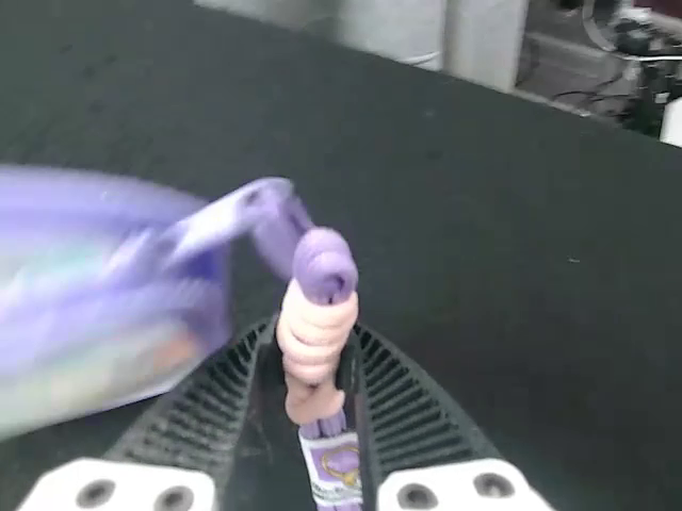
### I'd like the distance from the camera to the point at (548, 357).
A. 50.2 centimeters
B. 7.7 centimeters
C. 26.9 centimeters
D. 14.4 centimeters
C

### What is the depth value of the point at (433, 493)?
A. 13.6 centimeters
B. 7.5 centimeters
B

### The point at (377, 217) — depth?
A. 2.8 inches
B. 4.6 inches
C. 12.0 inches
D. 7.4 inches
C

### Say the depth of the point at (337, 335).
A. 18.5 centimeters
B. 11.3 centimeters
B

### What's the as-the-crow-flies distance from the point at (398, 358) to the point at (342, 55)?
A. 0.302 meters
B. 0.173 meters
A

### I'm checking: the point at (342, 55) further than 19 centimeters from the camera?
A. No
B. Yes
B

